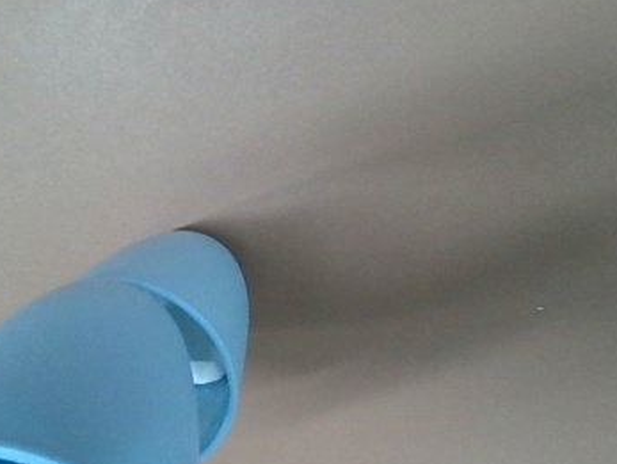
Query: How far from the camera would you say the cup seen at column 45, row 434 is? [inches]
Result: Approximately 4.7 in.
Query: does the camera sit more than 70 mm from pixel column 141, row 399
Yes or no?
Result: Yes.
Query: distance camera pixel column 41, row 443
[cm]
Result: Approximately 11.8 cm.
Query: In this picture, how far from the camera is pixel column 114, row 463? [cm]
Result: Approximately 12.4 cm.
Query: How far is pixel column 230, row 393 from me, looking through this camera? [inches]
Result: Approximately 9.3 in.
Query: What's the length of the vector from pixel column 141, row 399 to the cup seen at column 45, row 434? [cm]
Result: Approximately 3.1 cm.
